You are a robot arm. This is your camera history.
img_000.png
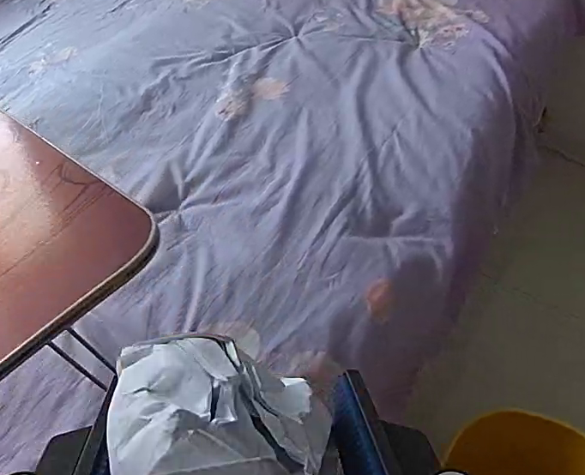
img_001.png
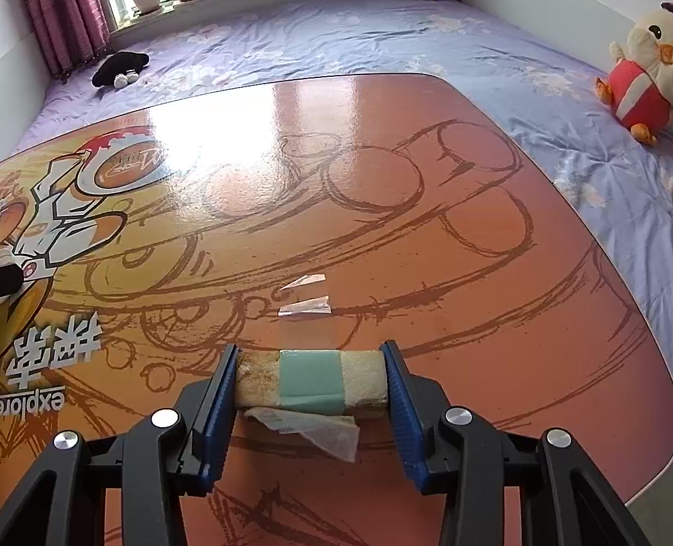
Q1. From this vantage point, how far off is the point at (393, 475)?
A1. roughly 0.103 meters

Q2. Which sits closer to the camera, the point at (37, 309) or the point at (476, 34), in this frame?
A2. the point at (37, 309)

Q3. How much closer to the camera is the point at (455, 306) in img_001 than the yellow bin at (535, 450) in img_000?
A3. 0.432 meters

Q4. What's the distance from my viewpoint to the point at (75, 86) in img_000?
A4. roughly 0.978 meters

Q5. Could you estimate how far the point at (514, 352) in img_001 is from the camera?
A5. roughly 0.130 meters

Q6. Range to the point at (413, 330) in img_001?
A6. roughly 0.138 meters

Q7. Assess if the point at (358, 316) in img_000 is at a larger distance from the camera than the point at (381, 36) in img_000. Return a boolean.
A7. false

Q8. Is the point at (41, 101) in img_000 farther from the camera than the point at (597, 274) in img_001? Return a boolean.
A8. true

